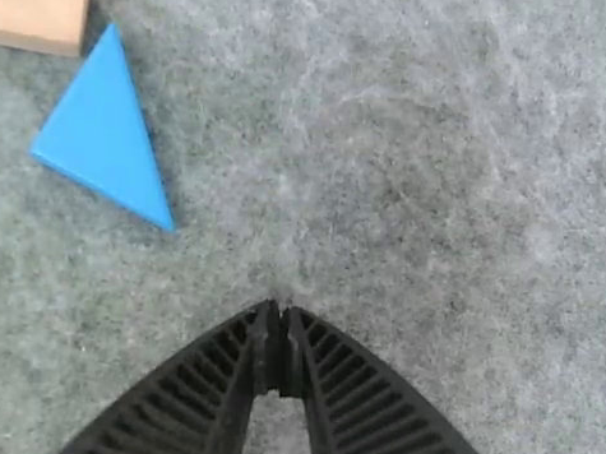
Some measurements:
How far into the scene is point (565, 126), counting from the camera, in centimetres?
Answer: 18.6 cm.
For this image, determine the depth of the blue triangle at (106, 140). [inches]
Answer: 5.1 in.
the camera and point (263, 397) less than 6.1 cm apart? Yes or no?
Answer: No.
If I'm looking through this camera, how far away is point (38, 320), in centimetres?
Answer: 13.0 cm.
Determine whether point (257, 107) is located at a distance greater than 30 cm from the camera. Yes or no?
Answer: No.
